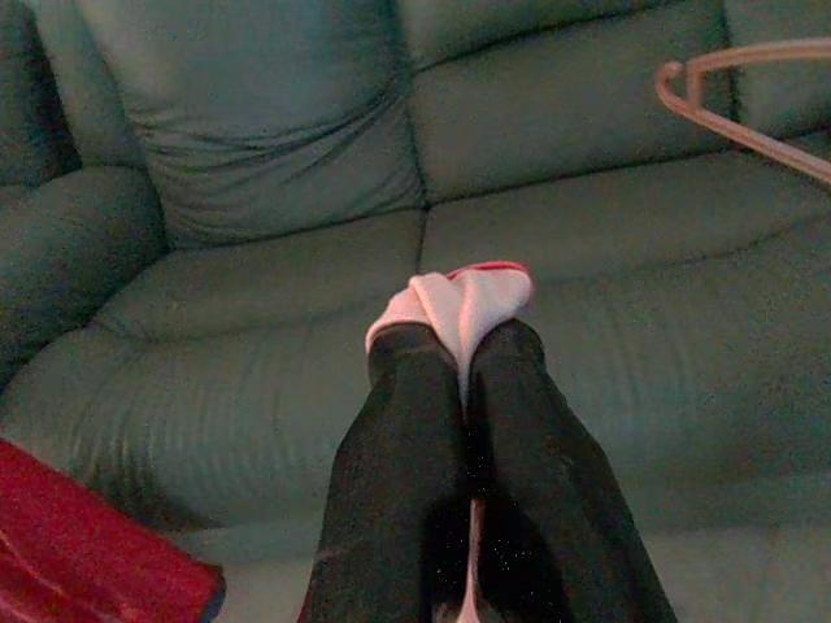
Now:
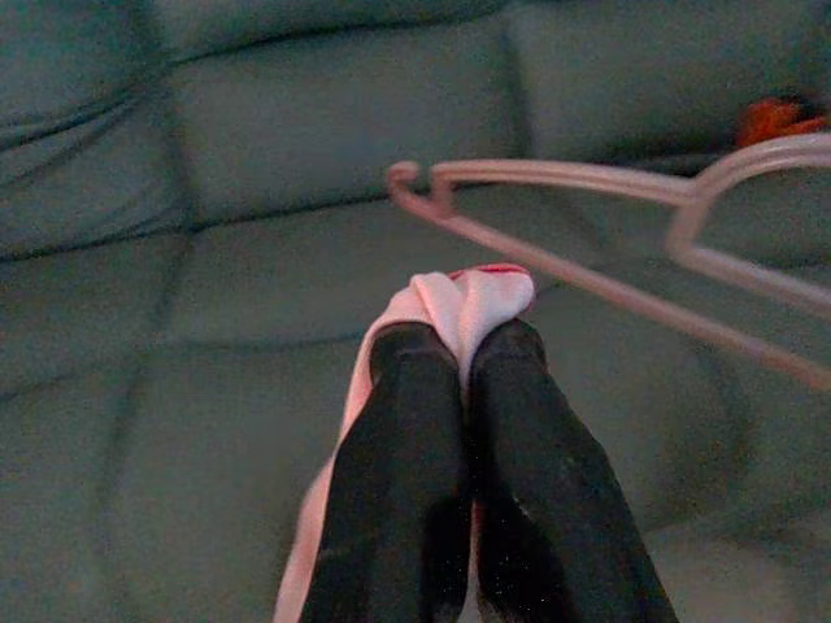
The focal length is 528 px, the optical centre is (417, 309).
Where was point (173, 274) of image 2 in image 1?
[422, 240]
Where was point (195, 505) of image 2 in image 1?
hidden
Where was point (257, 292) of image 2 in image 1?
[499, 249]
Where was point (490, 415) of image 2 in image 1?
on the gripper
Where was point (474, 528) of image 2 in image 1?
on the gripper
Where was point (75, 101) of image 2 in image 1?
[343, 109]
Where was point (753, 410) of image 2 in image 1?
out of view
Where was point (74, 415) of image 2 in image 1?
hidden
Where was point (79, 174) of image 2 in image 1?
[344, 167]
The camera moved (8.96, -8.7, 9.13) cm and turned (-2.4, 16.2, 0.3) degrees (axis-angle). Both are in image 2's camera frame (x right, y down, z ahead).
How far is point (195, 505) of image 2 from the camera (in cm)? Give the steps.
Match in image 1: hidden, so can't triangulate
Depth ≈ 38.7 cm
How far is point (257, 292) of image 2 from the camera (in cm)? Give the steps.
Match in image 1: (499, 249)
Lens distortion: small
Without the rotation = (499, 249) rotated by (2.4, -16.2, -0.3) degrees = (348, 227)
Parallax in x = 348 - 257 = 91 px
Pixels from centre = 348 - 417 = -69 px
Depth = (focal length * move right - pixels from centre * move ahead) / parallax = (528 * 8.96 - (-69) * 9.13) / 91 = (4730.88 - (-629.97)) / 91 = 5360.85 / 91 = 58.9 cm
